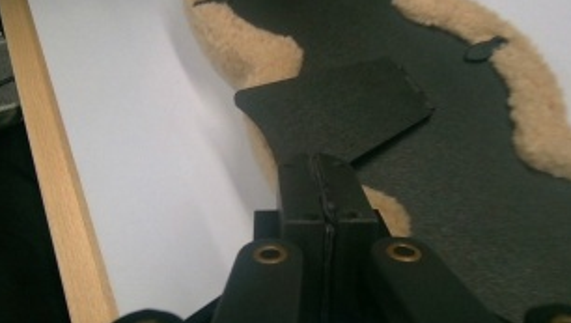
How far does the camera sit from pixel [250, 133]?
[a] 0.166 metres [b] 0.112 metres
[a]
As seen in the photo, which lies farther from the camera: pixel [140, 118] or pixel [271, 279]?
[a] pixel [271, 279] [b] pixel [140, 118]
[b]
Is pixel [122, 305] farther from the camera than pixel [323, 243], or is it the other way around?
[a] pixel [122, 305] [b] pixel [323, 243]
[a]
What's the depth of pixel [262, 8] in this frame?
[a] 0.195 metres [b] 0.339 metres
[a]
